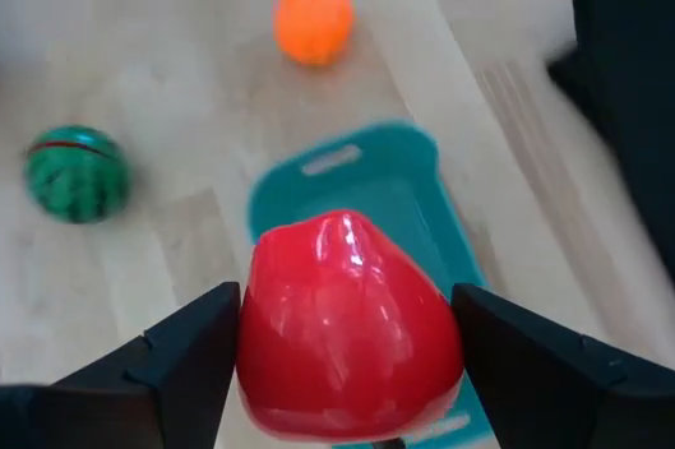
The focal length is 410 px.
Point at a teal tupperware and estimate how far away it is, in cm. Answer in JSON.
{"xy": [369, 172], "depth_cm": 24.0}
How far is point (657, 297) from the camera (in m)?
0.223
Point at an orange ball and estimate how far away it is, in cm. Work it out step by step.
Location: (313, 21)
Edges: (274, 33), (350, 33)
Apparent size = 350 - 274 = 76 px
Real size ≈ 4.7 cm
Distance = focal length × real size / apparent size = 410 × 4.7 / 76 = 25.4 cm
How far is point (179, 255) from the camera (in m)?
0.273
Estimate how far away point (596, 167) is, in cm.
23.7
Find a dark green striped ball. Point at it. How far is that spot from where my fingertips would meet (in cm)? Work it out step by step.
Where the fingertips would meet: at (352, 306), depth ≈ 11.0 cm
Dark green striped ball: at (77, 171), depth ≈ 23.5 cm
Ahead = object depth - fingertip depth = 23.5 - 11.0 = 12.5 cm
Right of the fingertips ≈ -14.6 cm
Down from the fingertips ≈ -5.5 cm
Total distance = √(ahead² + right² + down²) = √(12.5² + (-14.6)² + (-5.5)²) = 20.0 cm
